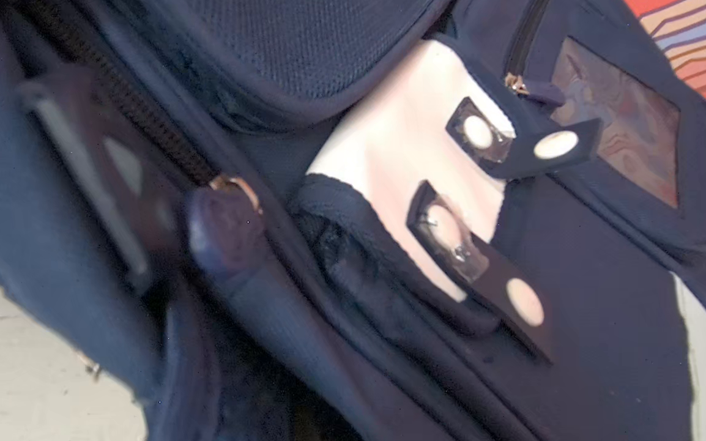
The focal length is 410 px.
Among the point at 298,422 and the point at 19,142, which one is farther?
the point at 298,422

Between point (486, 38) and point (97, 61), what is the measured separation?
0.547 feet

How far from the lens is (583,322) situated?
16.4 cm

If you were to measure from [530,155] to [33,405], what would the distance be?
207 millimetres

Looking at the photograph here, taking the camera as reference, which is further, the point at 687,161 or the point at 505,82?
the point at 687,161

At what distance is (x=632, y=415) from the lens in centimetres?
15.6

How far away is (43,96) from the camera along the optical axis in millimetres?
59

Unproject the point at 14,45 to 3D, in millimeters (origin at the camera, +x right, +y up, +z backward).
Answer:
(-62, 30, -65)

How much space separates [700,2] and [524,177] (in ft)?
1.041

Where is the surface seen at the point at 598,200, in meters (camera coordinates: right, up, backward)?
(0.108, 0.010, -0.205)

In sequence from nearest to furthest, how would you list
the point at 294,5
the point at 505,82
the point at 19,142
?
the point at 19,142
the point at 294,5
the point at 505,82

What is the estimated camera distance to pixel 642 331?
0.183 meters

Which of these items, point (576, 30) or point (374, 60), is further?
point (576, 30)

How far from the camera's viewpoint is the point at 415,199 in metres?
0.124

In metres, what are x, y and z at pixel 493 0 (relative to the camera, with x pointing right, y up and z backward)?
(0.067, 0.100, -0.205)

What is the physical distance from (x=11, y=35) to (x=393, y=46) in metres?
0.109

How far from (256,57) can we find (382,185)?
0.047 m

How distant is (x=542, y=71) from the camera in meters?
0.214

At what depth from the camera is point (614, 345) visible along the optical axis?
0.168 metres

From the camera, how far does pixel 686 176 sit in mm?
266

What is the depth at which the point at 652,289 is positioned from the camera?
202 mm

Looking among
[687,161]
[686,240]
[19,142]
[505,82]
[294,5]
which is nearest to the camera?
[19,142]

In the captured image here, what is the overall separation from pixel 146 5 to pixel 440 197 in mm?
96
